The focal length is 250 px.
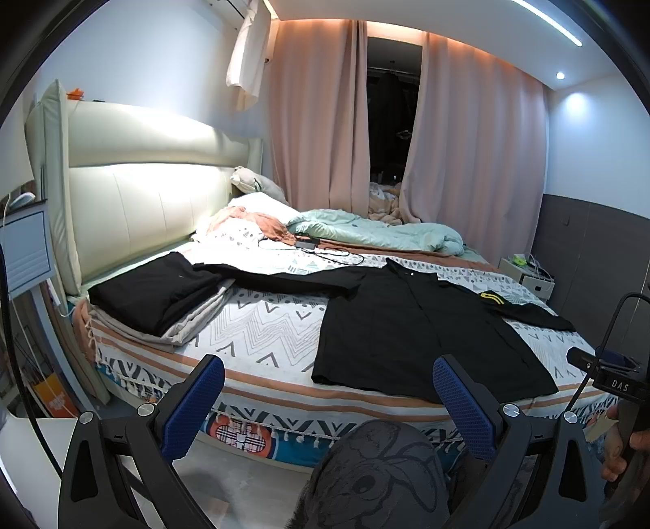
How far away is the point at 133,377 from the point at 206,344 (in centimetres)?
24.2

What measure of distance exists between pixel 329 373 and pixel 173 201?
1.089m

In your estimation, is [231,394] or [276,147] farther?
[276,147]

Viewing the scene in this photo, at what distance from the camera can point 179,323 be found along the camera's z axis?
444mm

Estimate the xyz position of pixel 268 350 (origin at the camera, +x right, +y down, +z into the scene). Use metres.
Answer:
(-0.110, 0.130, 0.464)

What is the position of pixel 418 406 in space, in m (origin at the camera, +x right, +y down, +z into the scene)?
(0.157, 0.208, 0.367)

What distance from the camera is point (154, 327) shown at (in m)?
0.379

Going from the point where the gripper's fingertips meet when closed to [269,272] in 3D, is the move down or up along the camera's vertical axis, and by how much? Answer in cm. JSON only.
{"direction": "up", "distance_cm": 7.3}

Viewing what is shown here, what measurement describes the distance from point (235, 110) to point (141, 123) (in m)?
1.142

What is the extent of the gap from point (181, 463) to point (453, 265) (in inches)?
58.53

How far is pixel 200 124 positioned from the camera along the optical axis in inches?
43.97

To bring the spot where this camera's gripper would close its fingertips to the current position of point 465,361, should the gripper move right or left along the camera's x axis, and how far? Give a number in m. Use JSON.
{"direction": "right", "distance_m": 0.293}

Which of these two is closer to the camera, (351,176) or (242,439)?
(242,439)

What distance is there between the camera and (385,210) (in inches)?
72.33

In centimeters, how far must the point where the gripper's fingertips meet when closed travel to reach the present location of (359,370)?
32.4

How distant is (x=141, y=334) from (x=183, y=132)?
1.117 m

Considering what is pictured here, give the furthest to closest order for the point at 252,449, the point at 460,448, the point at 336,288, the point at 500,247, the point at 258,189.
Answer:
the point at 500,247 → the point at 258,189 → the point at 336,288 → the point at 252,449 → the point at 460,448

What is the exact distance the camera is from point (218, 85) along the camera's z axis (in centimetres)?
125.3

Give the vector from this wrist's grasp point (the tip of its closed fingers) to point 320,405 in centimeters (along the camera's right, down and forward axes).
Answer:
(-0.9, 17.1, 26.1)

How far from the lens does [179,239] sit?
1116mm

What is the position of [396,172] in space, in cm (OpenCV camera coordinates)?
(67.7, -106.4, 218.7)

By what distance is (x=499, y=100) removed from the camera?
1.359m

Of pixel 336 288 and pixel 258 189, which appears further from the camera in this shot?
pixel 258 189

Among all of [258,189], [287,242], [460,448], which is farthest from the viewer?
[258,189]

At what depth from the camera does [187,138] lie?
1.018 m

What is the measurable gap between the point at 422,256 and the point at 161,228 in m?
1.338

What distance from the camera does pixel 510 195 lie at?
5.343 feet
